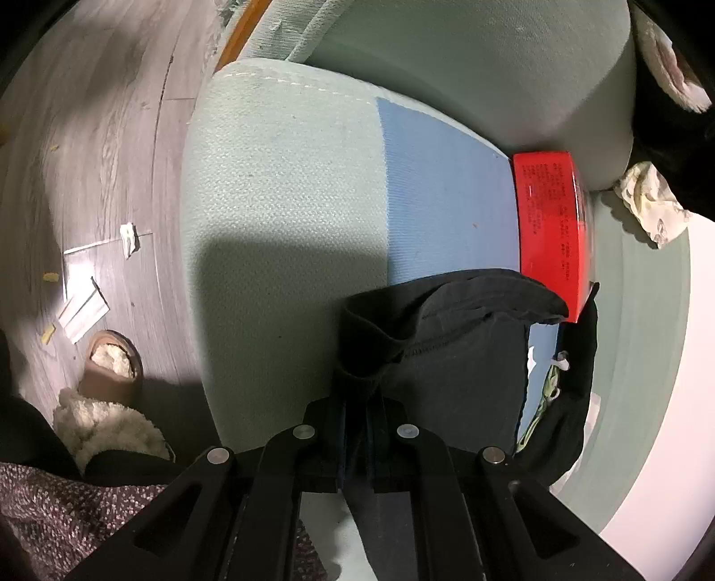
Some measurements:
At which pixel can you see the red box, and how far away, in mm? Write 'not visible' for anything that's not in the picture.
<552, 233>, 229mm

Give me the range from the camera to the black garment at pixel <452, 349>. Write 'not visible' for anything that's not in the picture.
169mm.

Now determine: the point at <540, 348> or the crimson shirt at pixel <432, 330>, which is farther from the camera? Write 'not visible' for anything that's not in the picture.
not visible

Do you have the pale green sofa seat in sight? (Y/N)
Y.

